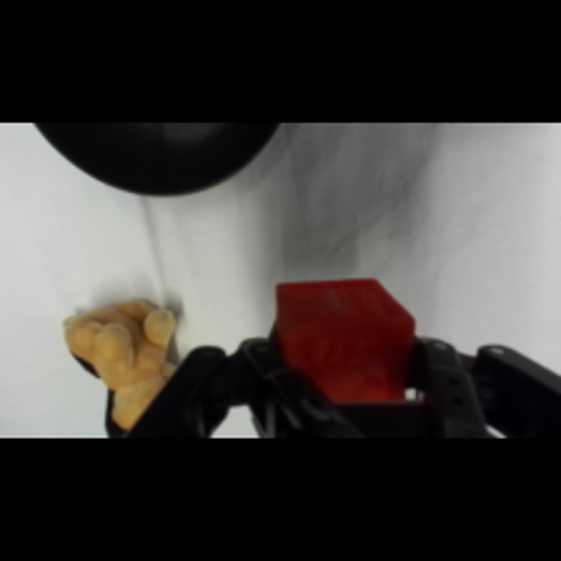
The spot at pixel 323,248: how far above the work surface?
0.000 metres.
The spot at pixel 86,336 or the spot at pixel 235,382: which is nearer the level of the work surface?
The spot at pixel 86,336.
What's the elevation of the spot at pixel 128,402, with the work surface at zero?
0.058 metres.
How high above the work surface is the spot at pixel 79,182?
0.000 metres.
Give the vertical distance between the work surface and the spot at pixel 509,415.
0.162 metres.
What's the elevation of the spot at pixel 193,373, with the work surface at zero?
0.169 metres.
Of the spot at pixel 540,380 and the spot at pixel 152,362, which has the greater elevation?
The spot at pixel 540,380.
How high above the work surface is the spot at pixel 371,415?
0.184 metres.
